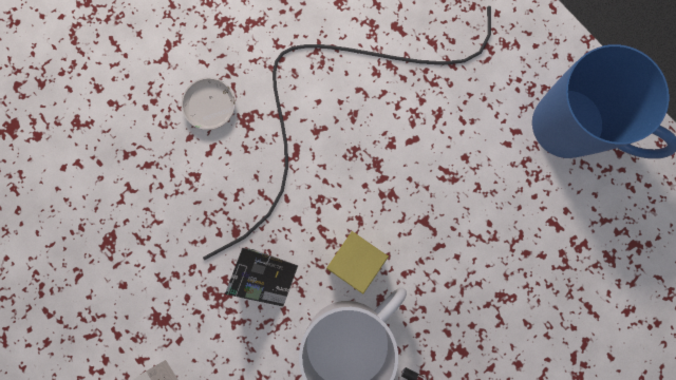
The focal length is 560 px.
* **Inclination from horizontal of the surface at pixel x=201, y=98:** 0°
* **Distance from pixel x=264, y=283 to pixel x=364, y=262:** 10.7 cm
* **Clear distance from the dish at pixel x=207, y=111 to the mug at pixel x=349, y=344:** 22.4 cm
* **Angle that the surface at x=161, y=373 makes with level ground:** 90°
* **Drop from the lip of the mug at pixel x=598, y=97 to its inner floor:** 10.9 cm
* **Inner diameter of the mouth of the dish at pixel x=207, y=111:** 5.5 cm
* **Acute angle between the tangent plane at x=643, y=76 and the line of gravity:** 3°
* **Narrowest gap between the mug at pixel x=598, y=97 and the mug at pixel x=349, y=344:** 21.3 cm
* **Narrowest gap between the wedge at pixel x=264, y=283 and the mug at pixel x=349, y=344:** 3.3 cm
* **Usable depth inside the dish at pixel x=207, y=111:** 0.9 cm
